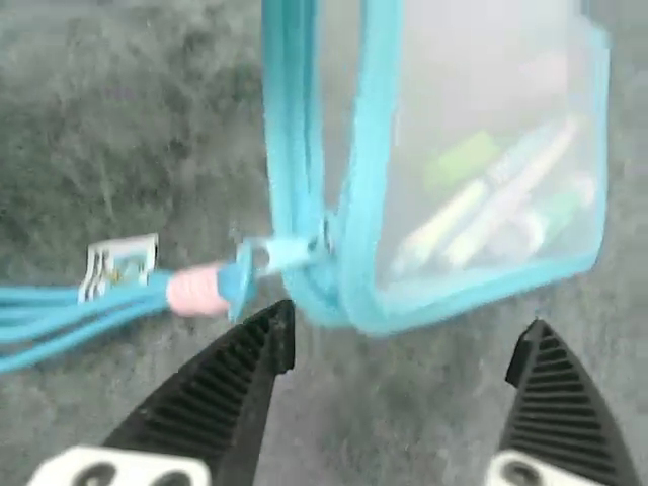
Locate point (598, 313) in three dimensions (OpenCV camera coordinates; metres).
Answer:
(0.147, 0.039, 0.254)

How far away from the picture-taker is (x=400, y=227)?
20.2 cm

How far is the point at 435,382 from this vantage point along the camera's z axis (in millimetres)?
223

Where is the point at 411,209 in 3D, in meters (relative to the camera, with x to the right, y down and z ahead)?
(0.036, -0.016, 0.208)

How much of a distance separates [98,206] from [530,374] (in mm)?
164

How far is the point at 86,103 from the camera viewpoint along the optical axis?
0.596 ft

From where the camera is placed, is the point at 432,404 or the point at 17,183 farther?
the point at 432,404

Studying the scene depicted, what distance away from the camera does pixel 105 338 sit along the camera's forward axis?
180 millimetres

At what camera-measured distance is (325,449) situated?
0.671 feet

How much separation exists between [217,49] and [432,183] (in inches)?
4.54

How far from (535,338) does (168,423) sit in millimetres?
85

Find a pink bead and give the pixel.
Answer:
[198,290]

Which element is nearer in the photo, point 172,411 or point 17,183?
point 172,411

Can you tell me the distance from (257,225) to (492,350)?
0.441 ft

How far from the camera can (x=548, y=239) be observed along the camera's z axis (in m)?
0.246

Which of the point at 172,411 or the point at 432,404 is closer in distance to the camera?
the point at 172,411

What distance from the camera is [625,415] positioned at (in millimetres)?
257

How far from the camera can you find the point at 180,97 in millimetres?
192
